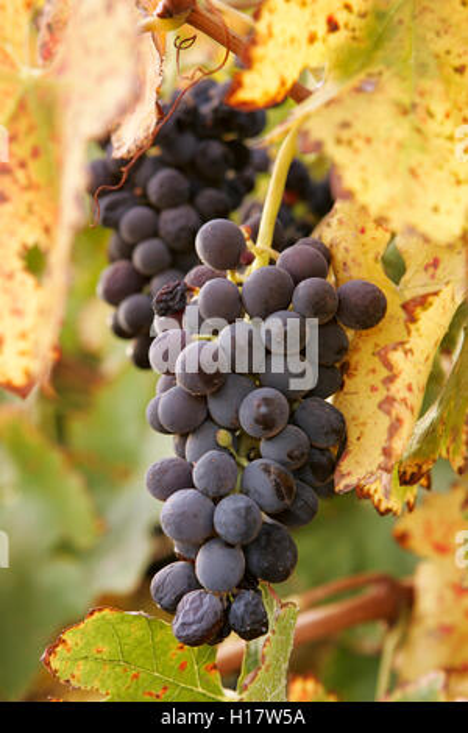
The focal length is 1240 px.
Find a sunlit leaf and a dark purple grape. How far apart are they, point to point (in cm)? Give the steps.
Sunlit leaf: at (382, 361), depth ~ 38.7 cm
Dark purple grape: at (230, 401), depth ~ 38.3 cm
Difference across the image ~ 5.0 cm
Depth difference = 38.7 - 38.3 = 0.4 cm
Total distance = sqrt(difference across the image**2 + depth difference**2) = sqrt(5.0**2 + 0.4**2) = 5.0 cm
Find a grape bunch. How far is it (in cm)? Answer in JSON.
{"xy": [247, 421], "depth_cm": 37.6}
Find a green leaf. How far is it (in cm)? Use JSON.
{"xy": [133, 660], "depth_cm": 42.4}
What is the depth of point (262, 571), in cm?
37.7
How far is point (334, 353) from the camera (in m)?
0.392
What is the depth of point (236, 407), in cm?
38.3
